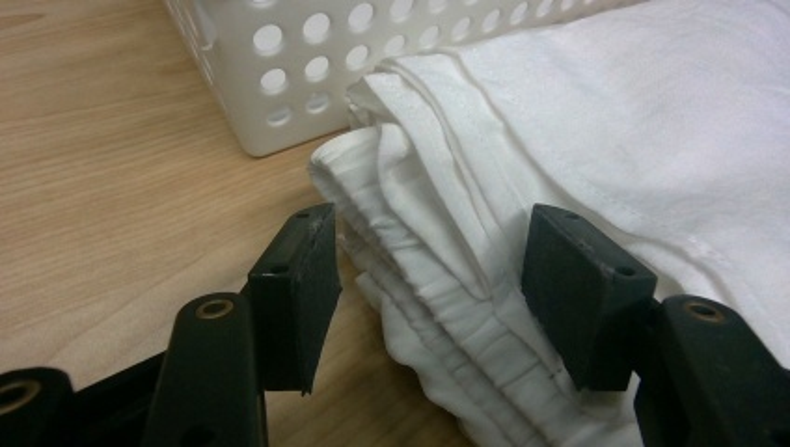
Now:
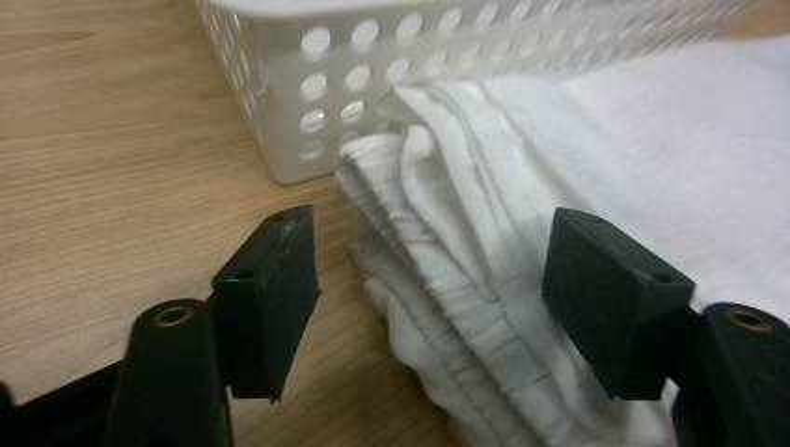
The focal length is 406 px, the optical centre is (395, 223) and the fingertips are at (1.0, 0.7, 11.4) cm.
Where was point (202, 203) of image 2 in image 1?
[170, 182]
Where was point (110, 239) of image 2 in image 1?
[75, 225]
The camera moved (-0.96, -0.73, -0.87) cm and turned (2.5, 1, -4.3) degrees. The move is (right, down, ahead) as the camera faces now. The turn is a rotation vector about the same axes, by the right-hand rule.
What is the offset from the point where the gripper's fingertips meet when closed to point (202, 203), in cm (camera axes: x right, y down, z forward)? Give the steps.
Same point in image 1: (170, 182)
Lens distortion: small
Corrected for the turn = (170, 182) rotated by (-2.5, -1, 4.3) degrees = (165, 182)
Disparity in x = 165 - 202 = -37 px
Pixels from centre = 165 - 395 = -230 px
Depth = (focal length * move right - pixels from centre * move ahead) / disparity = (406 * (-0.96) - (-230) * (-0.87)) / (-37) = (-389.76 - 200.1) / (-37) = -589.86 / (-37) = 15.9 cm
Right of the camera = (x - centre x) * depth / focal length = (202 - 395) * 15.9 / 406 = -7.6 cm
Down from the camera = (y - centre y) * depth / focal length = (203 - 223) * 15.9 / 406 = -0.8 cm
Offset = (right, down, depth) - fingertips = (-7.6, -0.8, 15.9) - (1.0, 0.7, 11.4) = (-8.6, -1.5, 4.5) cm
Between the fingers? no
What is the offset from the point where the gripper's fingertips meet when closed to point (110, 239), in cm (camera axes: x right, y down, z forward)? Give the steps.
Same point in image 1: (75, 225)
Lens distortion: small
Corrected for the turn = (75, 225) rotated by (-2.5, -1, 4.3) degrees = (63, 218)
Disparity in x = 63 - 110 = -47 px
Pixels from centre = 63 - 395 = -332 px
Depth = (focal length * move right - pixels from centre * move ahead) / disparity = (406 * (-0.96) - (-332) * (-0.87)) / (-47) = (-389.76 - 288.84) / (-47) = -678.6 / (-47) = 14.4 cm
Right of the camera = (x - centre x) * depth / focal length = (110 - 395) * 14.4 / 406 = -10.1 cm
Down from the camera = (y - centre y) * depth / focal length = (239 - 223) * 14.4 / 406 = 0.6 cm
Offset = (right, down, depth) - fingertips = (-10.1, 0.6, 14.4) - (1.0, 0.7, 11.4) = (-11.1, -0.1, 3.0) cm
Between the fingers? no
